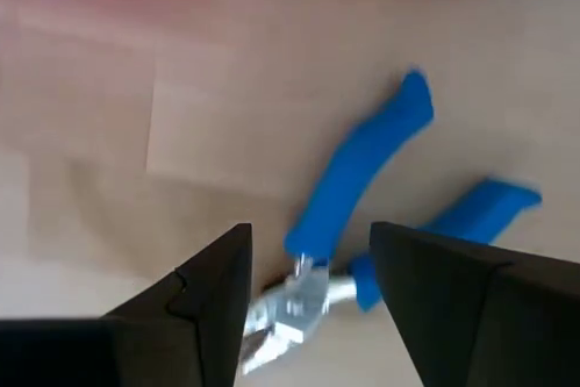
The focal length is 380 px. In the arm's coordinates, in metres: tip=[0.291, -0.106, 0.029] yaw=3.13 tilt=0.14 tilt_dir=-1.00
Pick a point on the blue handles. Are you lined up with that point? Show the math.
Blue handles: pixel (366, 172)
Spot straight below the gripper: (315, 203)
Offset right in the picture ≈ 0.018 m
Offset up in the picture ≈ 0.012 m
Picture right, in the arm's axes = (cos(yaw), sin(yaw)) = (cos(3.13), sin(3.13)) = (-1.000, 0.012)
Picture up, in the arm's axes = (-sin(yaw), cos(yaw)) = (-0.012, -1.000)
Move = offset right * picture right + offset up * picture up = 0.018 * (-1.000, 0.012) + 0.012 * (-0.012, -1.000) = (-0.018, -0.012) m
Goal = tip + move = (0.291, -0.106) + (-0.018, -0.012) = (0.273, -0.118) m
Distance to move = sqrt((-0.018)^2 + (-0.012)^2) = 0.022 m
Lined up (within 0.02 m)? 0.022 >= 0.02, so no
